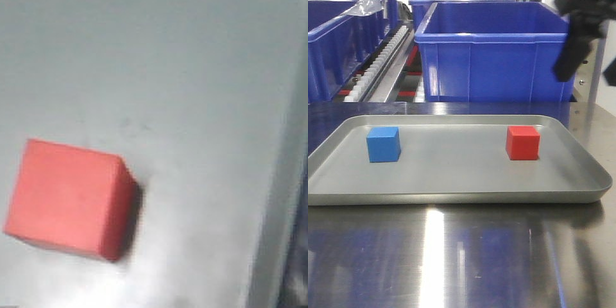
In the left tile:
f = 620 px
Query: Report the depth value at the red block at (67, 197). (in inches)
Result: ~8.4 in
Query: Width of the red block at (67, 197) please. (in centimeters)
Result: ~3.6 cm
